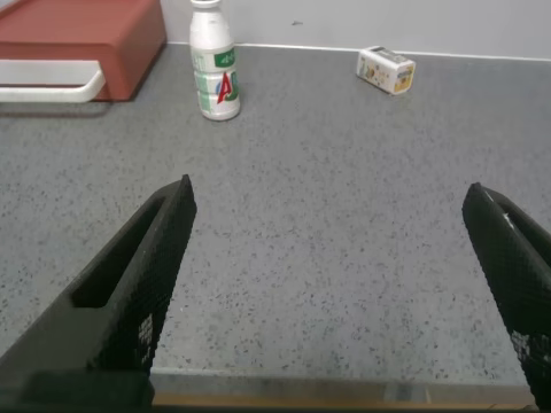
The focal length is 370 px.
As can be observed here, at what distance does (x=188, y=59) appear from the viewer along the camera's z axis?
614 mm

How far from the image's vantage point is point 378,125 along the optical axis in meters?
0.468

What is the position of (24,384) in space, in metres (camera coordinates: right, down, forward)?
(-0.041, 0.029, 0.063)

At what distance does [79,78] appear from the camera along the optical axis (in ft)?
1.590

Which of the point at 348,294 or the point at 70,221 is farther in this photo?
the point at 70,221

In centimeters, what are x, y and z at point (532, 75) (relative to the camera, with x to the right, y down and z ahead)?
(41.3, -21.2, 57.1)

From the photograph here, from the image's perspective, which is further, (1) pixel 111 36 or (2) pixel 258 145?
(1) pixel 111 36

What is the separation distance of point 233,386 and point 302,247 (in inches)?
5.01

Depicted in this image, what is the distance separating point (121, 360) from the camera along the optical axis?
0.250 feet

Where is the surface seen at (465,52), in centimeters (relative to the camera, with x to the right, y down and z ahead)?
(33.0, -26.8, 62.5)

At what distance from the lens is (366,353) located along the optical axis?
0.853 ft

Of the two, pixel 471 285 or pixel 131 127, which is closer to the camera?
pixel 471 285

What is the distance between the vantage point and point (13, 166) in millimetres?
422

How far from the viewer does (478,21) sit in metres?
0.590

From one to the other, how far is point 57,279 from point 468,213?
0.316 meters

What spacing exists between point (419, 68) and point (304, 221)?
1.294 feet

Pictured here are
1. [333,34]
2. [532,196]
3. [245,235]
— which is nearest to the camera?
[245,235]

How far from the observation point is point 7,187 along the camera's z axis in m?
0.397

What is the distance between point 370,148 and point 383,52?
19.4 cm

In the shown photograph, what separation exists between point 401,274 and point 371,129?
0.222 meters

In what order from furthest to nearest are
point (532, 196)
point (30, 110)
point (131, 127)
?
point (30, 110)
point (131, 127)
point (532, 196)

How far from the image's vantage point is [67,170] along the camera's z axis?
41.5 centimetres

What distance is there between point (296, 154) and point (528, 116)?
33.0cm
